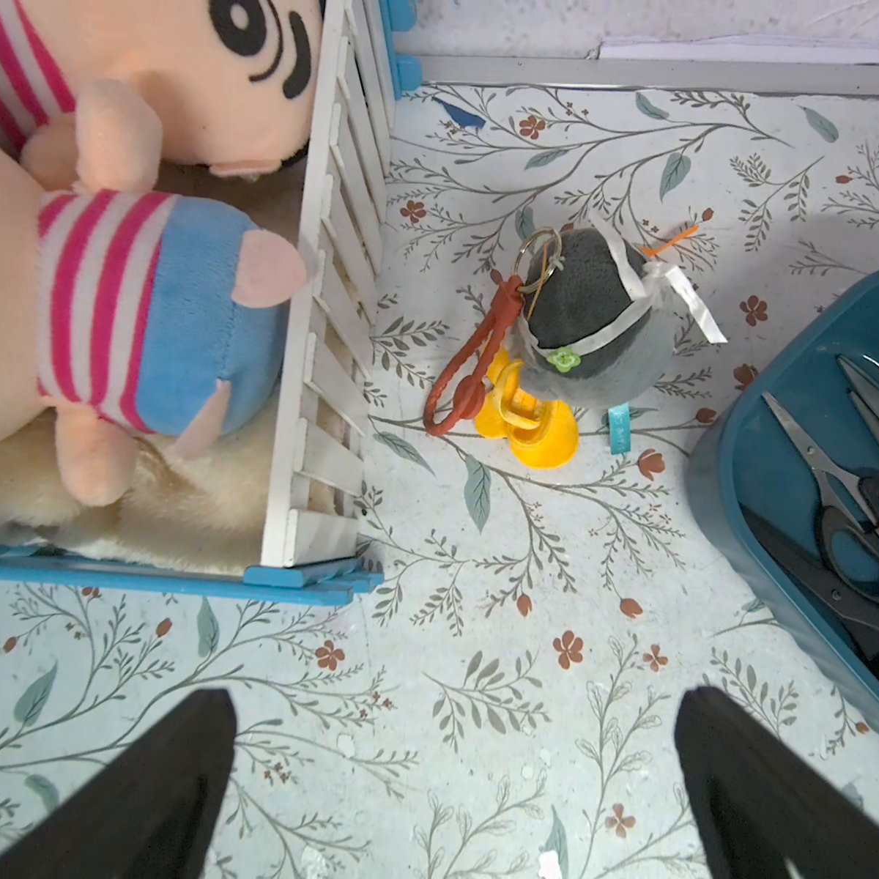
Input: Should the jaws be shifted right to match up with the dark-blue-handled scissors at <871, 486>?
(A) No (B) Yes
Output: B
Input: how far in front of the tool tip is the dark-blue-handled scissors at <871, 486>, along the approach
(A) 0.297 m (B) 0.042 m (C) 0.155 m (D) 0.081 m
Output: C
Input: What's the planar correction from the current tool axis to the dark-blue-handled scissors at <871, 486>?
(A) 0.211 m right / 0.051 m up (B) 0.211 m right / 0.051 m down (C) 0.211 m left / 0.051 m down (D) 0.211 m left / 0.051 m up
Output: B
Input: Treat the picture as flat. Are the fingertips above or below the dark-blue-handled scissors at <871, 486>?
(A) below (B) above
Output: A
